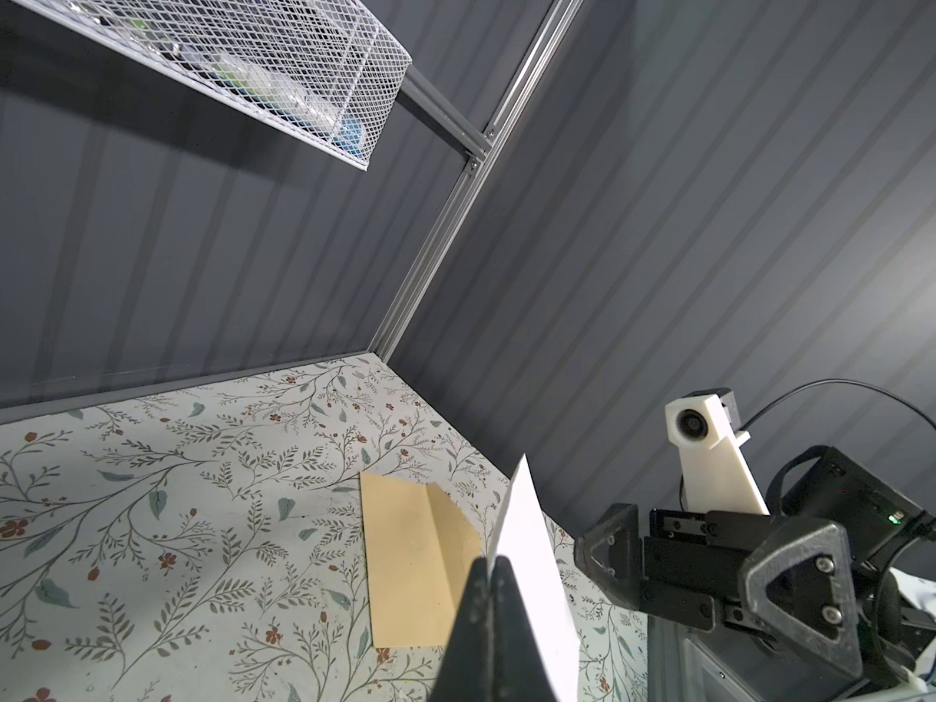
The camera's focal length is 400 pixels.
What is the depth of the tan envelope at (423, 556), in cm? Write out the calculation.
True size ~ 21.3 cm
Opposite edges: (418, 483), (430, 647)
Size in the image = sqrt((430 - 418)**2 + (647 - 483)**2) = 164 px
Distance from the camera = focal length * true size / size in the image = 400 * 21.3 / 164 = 52.0 cm
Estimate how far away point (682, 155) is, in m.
0.647
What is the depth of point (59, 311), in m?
0.383
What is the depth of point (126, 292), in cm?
42.1
